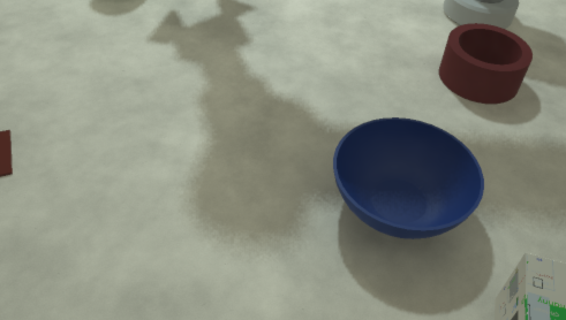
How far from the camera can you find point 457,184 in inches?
17.86

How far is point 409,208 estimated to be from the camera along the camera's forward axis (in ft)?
1.497

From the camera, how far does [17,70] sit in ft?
1.929

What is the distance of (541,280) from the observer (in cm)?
33.1

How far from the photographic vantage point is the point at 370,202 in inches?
18.15

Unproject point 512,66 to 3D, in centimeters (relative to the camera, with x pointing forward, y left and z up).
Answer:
(54.4, -26.1, 10.7)

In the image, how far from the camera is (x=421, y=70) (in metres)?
0.613

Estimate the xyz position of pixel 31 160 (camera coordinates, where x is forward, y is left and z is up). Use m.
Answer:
(0.495, 0.231, 0.000)

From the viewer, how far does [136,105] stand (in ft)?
1.815

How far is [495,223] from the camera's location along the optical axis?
450mm

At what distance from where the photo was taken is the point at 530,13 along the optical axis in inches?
28.52
